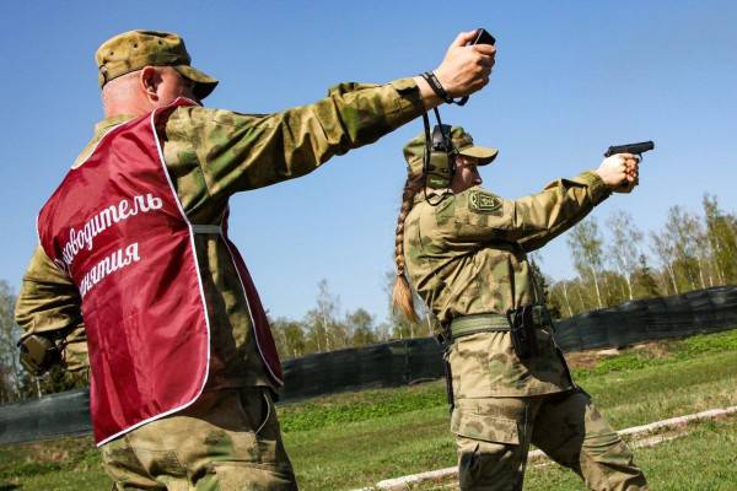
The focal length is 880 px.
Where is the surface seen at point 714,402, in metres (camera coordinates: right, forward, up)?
(3.76, 9.56, -1.70)

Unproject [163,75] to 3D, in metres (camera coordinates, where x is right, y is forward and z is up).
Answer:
(-0.70, 3.02, 0.58)

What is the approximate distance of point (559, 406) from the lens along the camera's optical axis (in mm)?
4547

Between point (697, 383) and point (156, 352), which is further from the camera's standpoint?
point (697, 383)

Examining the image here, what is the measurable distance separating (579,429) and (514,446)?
0.42m

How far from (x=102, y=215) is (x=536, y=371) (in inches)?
95.5

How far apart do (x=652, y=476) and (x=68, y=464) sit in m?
14.9

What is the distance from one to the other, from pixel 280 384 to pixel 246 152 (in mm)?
785

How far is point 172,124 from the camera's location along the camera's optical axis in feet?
8.91

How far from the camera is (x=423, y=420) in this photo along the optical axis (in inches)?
666

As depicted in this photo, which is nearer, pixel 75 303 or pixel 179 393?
pixel 179 393

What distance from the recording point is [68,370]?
387 centimetres

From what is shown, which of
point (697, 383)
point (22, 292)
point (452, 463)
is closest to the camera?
point (22, 292)

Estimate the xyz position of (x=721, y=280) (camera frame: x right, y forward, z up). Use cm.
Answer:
(2579, 6419, -256)

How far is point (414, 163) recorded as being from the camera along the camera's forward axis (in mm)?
5082

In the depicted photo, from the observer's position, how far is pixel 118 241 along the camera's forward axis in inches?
110

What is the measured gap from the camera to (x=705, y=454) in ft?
22.3

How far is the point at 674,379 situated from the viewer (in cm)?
1728

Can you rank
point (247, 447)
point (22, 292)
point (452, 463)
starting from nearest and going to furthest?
1. point (247, 447)
2. point (22, 292)
3. point (452, 463)

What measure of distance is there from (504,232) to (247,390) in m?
2.13

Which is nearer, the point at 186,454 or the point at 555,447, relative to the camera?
the point at 186,454

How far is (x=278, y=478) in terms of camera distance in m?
2.61

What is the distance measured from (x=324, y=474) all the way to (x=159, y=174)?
7.31 m
